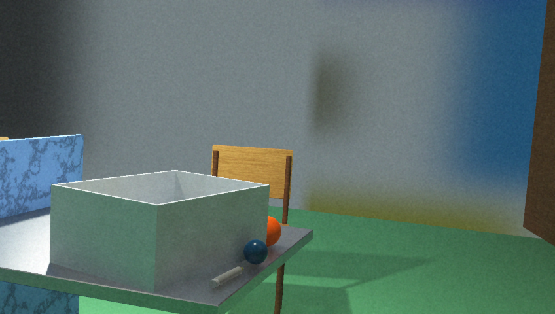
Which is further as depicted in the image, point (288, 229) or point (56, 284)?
point (288, 229)

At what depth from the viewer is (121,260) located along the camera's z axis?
1.207 m

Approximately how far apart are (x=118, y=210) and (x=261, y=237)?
15.82 inches

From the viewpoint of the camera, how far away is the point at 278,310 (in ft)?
9.351

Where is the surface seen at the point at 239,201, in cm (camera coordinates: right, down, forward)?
(-8.7, 10.0, 138.3)

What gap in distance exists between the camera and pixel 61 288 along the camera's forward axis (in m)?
1.223

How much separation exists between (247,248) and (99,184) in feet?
1.217

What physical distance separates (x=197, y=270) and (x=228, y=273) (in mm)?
67

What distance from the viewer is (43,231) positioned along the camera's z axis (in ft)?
5.192

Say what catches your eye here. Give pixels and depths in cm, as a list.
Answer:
- marker [225, 277]: 124.5 cm
- ball [255, 252]: 137.5 cm

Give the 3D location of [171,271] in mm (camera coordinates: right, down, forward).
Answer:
(-208, 225, 1206)

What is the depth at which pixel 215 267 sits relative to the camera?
133.3cm

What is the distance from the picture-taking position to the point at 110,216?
1.215m

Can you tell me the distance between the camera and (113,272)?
1.220 metres

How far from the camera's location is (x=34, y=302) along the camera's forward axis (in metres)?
1.863

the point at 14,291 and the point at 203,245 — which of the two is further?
the point at 14,291

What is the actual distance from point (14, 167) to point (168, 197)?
1.548 feet

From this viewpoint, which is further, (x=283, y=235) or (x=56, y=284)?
(x=283, y=235)
